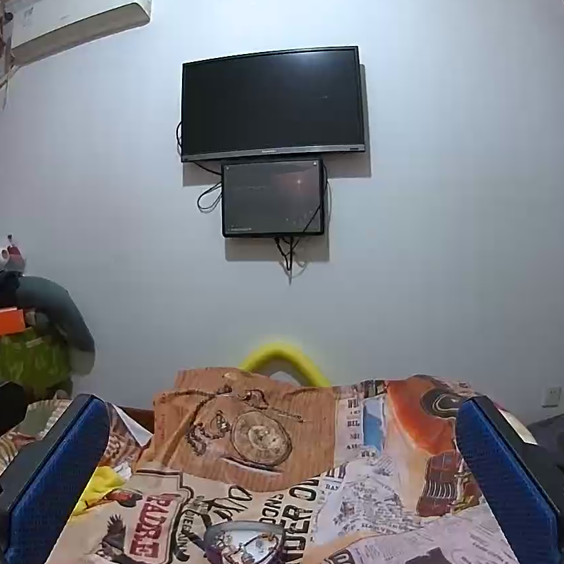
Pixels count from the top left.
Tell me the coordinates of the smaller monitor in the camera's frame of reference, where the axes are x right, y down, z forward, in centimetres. (-1.5, -32.4, 154.4)
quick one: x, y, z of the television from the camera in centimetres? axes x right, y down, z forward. (-1.6, -71.1, 150.2)
